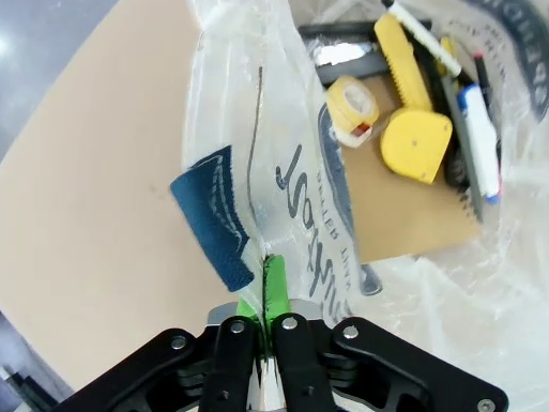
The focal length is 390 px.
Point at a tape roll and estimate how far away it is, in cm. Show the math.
Location: (350, 110)
Edge pixels: (343, 76), (363, 142)
Size in the image = √((363 - 343)² + (142 - 76)²) = 69 px
Physical size ≈ 5.8 cm
Depth = focal length · physical size / size in the image = 390 · 5.8 / 69 = 32.8 cm
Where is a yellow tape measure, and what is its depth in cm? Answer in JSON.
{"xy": [415, 138], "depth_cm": 30.5}
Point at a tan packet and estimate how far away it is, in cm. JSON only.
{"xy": [413, 214], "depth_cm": 32.2}
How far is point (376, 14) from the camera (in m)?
0.326
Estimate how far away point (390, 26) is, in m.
0.308
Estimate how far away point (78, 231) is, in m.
0.410
